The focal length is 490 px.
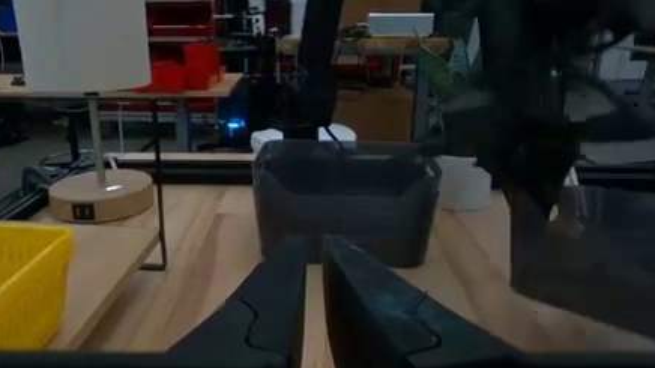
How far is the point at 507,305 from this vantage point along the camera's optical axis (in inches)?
18.55

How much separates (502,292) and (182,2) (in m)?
3.418

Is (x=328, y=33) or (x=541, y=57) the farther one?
(x=328, y=33)

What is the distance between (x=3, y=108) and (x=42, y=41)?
3.433 meters

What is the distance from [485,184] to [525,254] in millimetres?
279

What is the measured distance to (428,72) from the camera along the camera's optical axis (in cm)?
66.3

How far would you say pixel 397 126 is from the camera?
2.495m

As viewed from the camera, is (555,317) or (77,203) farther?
(77,203)

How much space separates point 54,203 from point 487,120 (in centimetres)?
54.2

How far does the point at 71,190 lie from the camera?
0.637m

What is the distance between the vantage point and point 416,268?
53.1cm

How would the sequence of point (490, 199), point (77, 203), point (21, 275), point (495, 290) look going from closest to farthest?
1. point (21, 275)
2. point (495, 290)
3. point (77, 203)
4. point (490, 199)

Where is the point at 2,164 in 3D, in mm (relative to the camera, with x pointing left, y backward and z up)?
(2185, -3046, 130)

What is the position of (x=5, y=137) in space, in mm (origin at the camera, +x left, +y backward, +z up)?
(2371, -3336, 342)

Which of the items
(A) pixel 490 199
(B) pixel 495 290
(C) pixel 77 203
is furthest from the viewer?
(A) pixel 490 199

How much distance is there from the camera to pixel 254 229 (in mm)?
617

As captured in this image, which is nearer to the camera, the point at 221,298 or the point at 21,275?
the point at 21,275

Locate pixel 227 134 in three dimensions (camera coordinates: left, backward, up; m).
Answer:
(0.664, -3.171, 0.328)

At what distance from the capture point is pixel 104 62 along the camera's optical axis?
1.873ft

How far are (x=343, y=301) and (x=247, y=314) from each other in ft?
0.081

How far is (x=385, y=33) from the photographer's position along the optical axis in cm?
230.1

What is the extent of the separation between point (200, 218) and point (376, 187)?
0.867 feet

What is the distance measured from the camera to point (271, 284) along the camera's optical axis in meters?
0.078
